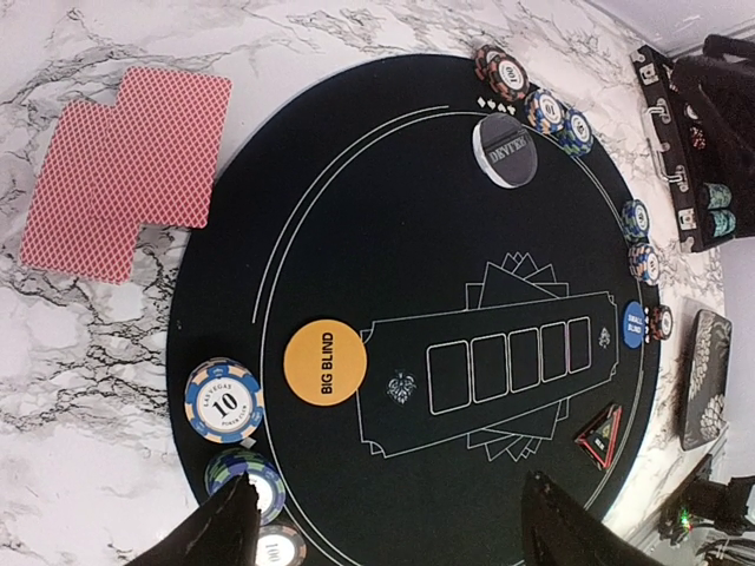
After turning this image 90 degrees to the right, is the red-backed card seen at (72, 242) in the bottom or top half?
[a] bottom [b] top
b
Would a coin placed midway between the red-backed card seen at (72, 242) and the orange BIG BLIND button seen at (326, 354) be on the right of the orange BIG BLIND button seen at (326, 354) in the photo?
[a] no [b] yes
a
